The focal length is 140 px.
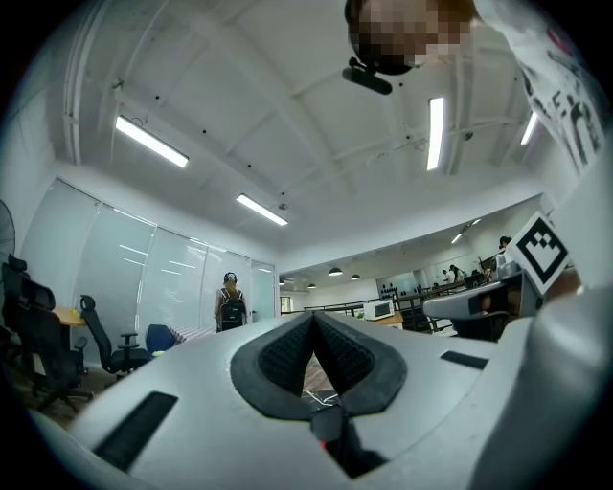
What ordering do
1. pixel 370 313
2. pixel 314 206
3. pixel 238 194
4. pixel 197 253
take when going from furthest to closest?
pixel 314 206
pixel 238 194
pixel 197 253
pixel 370 313

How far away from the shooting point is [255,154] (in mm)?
2436

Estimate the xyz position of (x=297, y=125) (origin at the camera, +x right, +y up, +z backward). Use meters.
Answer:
(-0.204, 1.957, -2.005)

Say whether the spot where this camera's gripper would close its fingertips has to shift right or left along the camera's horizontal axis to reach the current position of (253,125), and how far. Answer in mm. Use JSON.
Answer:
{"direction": "left", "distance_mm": 948}

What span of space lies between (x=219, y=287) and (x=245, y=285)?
658 millimetres

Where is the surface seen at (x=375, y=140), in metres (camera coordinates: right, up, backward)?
(1.269, 1.991, -2.289)

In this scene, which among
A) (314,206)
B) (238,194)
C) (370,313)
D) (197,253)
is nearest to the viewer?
(370,313)

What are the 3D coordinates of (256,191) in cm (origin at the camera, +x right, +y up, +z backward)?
(-121.8, 118.3, -308.4)

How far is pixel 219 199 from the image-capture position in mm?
3110

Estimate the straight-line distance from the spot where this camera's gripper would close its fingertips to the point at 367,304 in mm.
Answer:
2394

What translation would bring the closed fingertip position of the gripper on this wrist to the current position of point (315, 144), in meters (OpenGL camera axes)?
(0.099, 1.886, -2.239)

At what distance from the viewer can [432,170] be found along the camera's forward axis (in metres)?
2.80

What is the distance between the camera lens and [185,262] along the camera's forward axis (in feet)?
7.14

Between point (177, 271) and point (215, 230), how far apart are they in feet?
3.98

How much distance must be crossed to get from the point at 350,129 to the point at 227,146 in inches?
88.28

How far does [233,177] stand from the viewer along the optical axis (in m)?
2.55

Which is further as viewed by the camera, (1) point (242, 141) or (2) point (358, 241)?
(2) point (358, 241)

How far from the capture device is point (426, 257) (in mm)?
4365

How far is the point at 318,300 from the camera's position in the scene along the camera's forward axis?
5589 mm

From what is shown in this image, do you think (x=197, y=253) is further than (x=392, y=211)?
No

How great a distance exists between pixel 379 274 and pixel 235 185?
518.3 centimetres

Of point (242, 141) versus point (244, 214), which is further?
point (244, 214)

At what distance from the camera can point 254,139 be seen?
215.5cm

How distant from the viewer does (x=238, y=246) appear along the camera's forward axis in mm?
3357

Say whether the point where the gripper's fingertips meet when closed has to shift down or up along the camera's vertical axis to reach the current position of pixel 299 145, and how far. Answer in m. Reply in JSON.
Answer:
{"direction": "up", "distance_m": 1.879}

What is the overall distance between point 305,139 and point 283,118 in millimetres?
524

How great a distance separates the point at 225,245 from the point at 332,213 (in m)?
2.86
